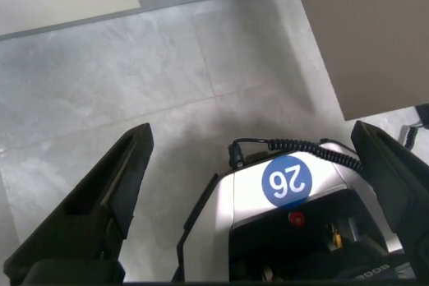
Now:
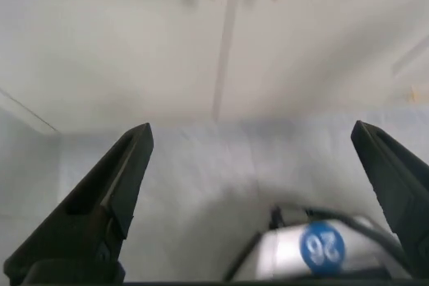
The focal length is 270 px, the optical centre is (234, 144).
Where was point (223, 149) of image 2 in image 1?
[165, 47]
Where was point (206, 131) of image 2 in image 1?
[142, 27]
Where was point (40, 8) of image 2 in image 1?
out of view
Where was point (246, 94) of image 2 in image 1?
out of view
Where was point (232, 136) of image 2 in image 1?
[174, 29]
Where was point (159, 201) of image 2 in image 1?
[104, 115]
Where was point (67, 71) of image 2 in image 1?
out of view
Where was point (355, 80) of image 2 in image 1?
out of view
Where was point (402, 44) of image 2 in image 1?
out of view
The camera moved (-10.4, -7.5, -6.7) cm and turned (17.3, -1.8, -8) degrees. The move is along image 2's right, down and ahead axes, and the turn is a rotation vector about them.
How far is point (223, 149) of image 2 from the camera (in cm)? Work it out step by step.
In image 1: (165, 47)
Lens distortion: small
With the camera's turn undone = (165, 47) rotated by (-17.3, 1.8, 8) degrees = (186, 125)
Parallax in x = 186 − 223 = -37 px
Pixels from centre = 186 − 234 = -48 px
Depth = (focal length × move right − pixels from centre × move ahead) / parallax = (270 × (-10.4) − (-48) × (-6.7)) / (-37) = (-2808 − 321.6) / (-37) = -3129.6 / (-37) = 84.6 cm
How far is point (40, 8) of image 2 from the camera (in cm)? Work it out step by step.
In image 1: out of view, so can't triangulate
Depth ≈ 30.4 cm
